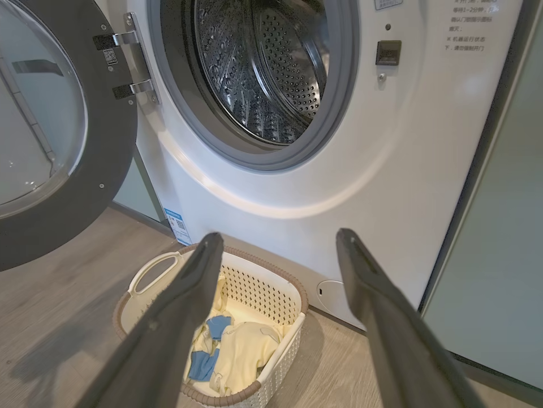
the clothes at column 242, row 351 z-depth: 40.5 centimeters
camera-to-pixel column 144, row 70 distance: 46.4 centimeters
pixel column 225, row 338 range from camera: 47.0 centimeters
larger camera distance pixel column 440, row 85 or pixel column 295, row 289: pixel column 295, row 289
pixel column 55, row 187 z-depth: 42.4 centimeters
